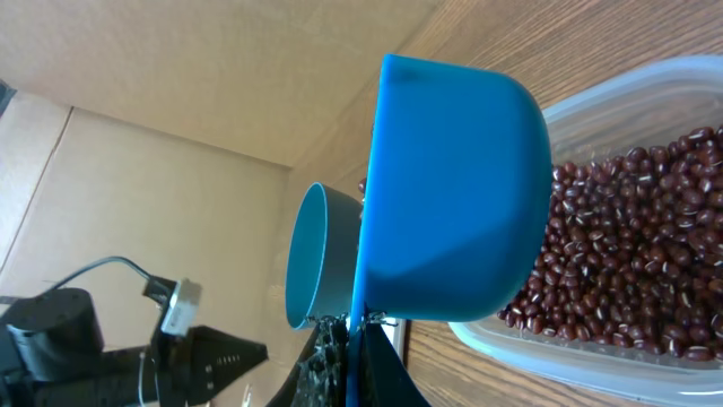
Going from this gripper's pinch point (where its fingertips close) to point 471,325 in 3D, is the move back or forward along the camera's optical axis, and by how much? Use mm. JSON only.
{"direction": "forward", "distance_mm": 105}

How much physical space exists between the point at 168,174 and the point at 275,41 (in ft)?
2.525

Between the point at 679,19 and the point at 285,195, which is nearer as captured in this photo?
the point at 679,19

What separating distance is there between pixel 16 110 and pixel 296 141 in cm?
86.9

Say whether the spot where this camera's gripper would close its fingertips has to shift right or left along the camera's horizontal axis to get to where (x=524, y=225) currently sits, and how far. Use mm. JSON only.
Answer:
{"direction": "right", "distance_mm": 42}

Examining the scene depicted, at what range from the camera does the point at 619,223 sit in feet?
0.582

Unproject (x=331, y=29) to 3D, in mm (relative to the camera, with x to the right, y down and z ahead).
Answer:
(-42, -266, 567)

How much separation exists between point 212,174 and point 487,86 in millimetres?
1262

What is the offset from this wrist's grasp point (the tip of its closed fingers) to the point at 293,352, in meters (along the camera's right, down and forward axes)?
(-0.133, 0.271, 0.650)

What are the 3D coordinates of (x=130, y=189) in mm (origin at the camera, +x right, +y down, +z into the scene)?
(-720, -39, 1151)

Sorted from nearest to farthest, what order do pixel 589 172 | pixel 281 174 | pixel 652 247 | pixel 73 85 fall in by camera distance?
pixel 652 247, pixel 589 172, pixel 73 85, pixel 281 174

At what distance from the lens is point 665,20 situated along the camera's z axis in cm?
20.3

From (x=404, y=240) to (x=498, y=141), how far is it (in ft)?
0.115

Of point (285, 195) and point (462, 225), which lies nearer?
point (462, 225)

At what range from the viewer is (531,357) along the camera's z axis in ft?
0.503

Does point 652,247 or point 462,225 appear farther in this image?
point 652,247

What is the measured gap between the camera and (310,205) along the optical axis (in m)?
0.470

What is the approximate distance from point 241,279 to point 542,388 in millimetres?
1111

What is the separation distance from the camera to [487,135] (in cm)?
9.5

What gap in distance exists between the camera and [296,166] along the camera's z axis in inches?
47.36

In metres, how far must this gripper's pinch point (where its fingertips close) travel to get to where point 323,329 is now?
0.016

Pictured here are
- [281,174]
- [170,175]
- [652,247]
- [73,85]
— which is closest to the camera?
[652,247]

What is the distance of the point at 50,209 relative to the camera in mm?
1075

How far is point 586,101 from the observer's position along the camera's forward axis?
15.3cm

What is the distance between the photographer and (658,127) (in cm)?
15.3

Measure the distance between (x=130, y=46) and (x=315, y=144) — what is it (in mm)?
451

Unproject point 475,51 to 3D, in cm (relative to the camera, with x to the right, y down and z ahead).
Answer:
(11.8, -15.2, 36.9)
